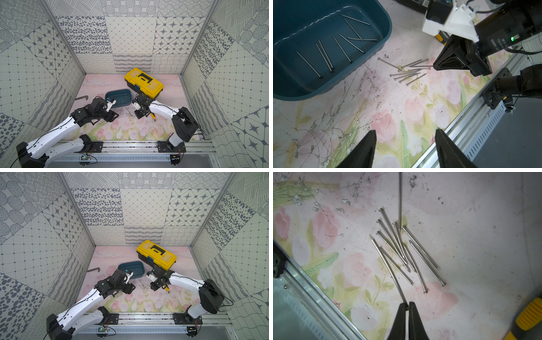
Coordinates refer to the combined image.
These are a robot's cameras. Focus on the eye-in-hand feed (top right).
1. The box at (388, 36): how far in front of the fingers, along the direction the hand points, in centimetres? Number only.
16.5
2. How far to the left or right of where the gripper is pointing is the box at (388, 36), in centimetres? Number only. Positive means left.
3.8
